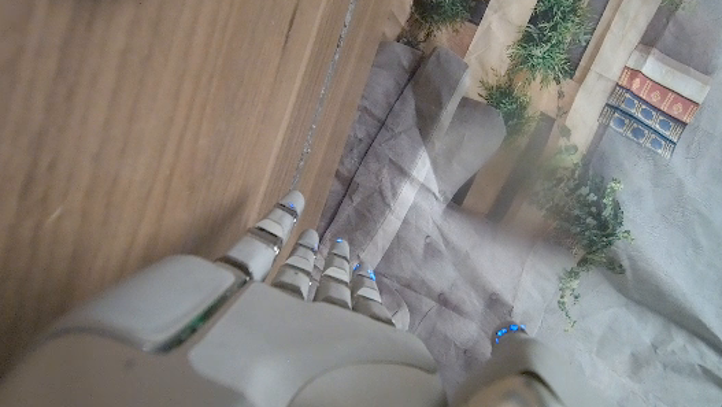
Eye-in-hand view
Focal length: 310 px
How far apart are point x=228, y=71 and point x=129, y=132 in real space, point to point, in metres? It's about 0.055 m.
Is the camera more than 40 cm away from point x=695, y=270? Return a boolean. true
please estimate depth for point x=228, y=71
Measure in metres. Its depth is about 0.141 m.
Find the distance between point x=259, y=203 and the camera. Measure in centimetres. Approximately 23.1 cm.
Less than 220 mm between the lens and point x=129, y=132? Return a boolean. true
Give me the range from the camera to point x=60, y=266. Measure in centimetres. About 8.9 cm.
